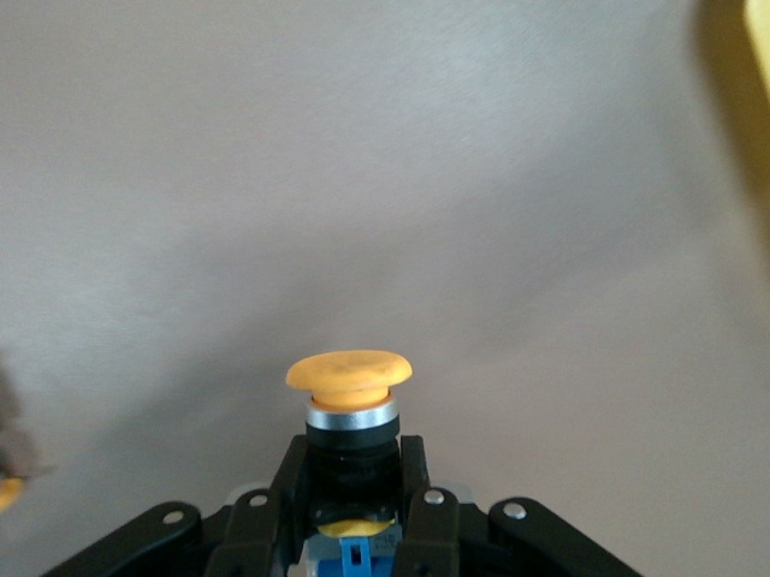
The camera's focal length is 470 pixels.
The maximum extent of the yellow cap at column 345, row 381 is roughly 3.6 cm.
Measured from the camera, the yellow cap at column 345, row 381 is 13.2 cm away.
